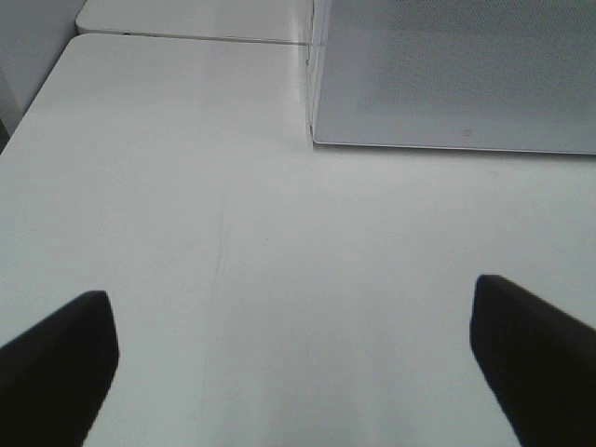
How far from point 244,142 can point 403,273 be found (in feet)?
0.78

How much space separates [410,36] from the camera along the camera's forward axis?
1.399 ft

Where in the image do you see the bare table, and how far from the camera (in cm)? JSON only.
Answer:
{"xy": [187, 186], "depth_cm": 48.5}

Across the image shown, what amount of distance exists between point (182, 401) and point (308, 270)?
15.1 cm

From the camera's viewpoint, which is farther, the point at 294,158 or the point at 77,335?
the point at 294,158

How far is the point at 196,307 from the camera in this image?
38.9 cm

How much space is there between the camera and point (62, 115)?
0.55 metres

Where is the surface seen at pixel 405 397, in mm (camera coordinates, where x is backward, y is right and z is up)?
(-348, 82, -146)

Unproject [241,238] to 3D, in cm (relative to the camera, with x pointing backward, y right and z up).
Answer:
(-44.2, -5.3, -3.4)

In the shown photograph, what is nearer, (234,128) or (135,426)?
(135,426)

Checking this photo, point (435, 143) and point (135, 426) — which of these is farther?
point (435, 143)

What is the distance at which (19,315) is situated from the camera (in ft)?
1.23

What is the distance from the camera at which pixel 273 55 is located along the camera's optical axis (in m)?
0.67

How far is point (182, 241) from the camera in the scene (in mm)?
435

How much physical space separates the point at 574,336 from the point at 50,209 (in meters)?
0.47

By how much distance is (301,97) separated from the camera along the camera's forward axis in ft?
1.98

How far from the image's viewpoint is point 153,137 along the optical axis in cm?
53.6

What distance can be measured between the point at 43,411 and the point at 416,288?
0.36 metres
